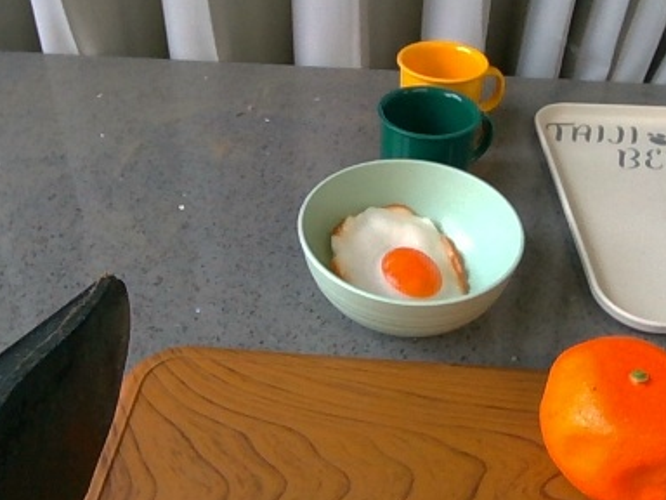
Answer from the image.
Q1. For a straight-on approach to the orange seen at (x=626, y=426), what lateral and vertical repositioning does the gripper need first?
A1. 10.7 centimetres to the right, 16.3 centimetres down.

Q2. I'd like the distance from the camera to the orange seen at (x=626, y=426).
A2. 27.7 centimetres.

